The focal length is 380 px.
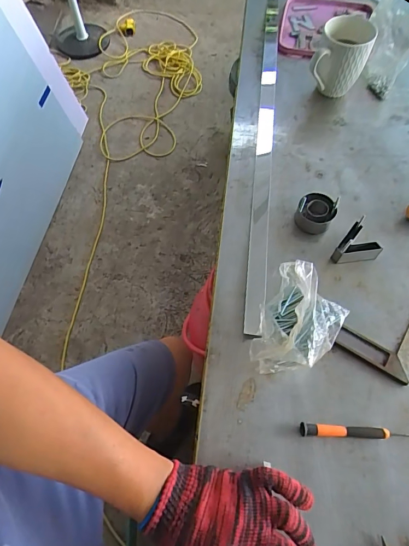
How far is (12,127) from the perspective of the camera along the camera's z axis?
141.1cm

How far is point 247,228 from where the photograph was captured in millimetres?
546

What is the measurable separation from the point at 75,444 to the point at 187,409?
798 mm

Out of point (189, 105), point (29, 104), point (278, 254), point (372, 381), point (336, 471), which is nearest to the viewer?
point (336, 471)

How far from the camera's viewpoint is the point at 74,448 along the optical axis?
0.32m

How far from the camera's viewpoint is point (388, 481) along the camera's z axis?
1.321 ft

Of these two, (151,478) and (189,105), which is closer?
(151,478)

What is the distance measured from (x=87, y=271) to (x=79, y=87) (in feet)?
3.26

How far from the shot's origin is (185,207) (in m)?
1.52

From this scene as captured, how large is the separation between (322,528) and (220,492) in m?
0.12

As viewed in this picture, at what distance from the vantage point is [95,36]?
198.0 centimetres

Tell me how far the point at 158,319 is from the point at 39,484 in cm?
90.6

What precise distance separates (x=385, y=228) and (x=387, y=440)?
29.8 centimetres

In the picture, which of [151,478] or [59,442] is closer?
[59,442]

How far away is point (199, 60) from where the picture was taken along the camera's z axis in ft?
7.18

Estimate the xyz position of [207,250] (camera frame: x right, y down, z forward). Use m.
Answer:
(0.011, -0.084, 1.395)

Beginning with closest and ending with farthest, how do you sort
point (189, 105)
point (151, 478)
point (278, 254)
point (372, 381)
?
1. point (151, 478)
2. point (372, 381)
3. point (278, 254)
4. point (189, 105)

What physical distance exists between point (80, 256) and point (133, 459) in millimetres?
1162

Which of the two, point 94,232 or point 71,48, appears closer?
point 94,232

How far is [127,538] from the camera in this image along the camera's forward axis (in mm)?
1008

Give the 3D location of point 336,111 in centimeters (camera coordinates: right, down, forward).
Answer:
(23.7, -29.1, 68.0)

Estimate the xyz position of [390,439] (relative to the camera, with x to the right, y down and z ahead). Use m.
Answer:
(0.208, 0.186, 0.421)

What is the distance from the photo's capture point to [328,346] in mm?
456
